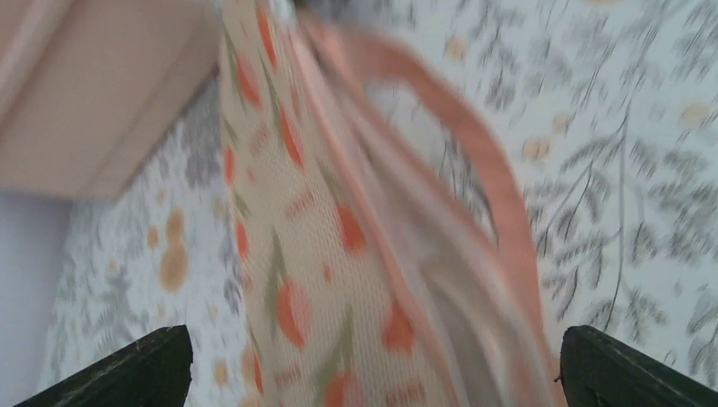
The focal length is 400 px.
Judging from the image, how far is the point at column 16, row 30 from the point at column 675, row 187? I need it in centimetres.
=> Estimated: 61.5 centimeters.
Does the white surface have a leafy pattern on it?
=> Yes, it does
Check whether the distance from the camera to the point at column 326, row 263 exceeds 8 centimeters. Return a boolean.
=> true
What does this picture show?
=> A beige fabric item with orange-red and green printed shapes and a pink strap sits on a white surface with a leaf pattern, between two dark gripper tips.
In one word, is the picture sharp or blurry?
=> Blurry
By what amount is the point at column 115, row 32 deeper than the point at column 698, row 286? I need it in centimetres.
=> Estimated 16.3 centimeters.
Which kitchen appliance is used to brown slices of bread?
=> A toaster
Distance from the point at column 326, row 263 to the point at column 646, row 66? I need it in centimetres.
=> Around 18.1 centimeters, point to point.
